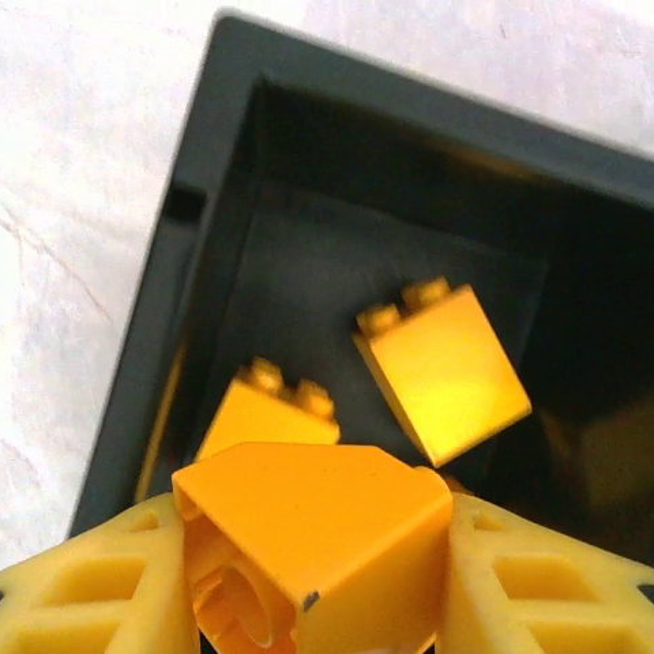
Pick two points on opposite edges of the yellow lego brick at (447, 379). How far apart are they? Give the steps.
Physical size ≈ 4.6 cm
Edges: (403, 297), (480, 440)
Size in the image = √((480 − 403)² + (440 − 297)²) = 162 px
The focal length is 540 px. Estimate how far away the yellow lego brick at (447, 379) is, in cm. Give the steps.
Distance = focal length × physical size ÷ size in the image = 540 × 4.6 ÷ 162 = 15.3 cm
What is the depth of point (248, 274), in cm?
17.0
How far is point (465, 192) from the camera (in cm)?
12.4
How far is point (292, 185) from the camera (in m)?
0.168
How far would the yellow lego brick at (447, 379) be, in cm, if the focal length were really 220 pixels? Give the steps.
Distance = focal length × physical size ÷ size in the image = 220 × 4.6 ÷ 162 = 6.2 cm
